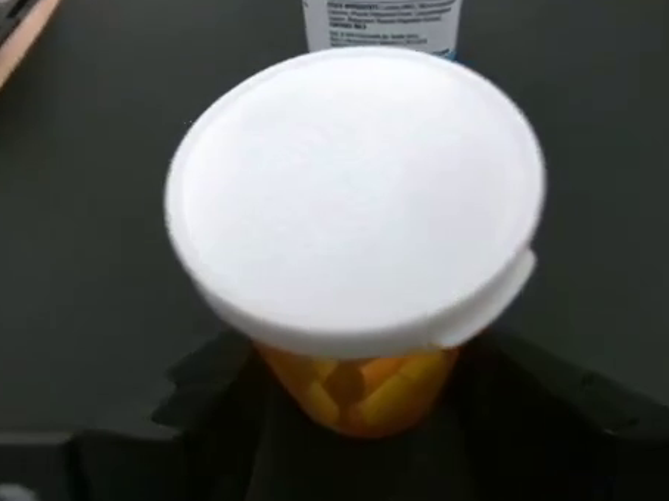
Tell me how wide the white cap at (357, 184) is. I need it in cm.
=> 4.7 centimeters
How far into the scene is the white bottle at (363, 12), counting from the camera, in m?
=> 0.141 meters
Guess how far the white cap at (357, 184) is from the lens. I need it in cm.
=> 6.0 centimeters
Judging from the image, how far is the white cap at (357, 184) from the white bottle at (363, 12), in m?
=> 0.102 meters
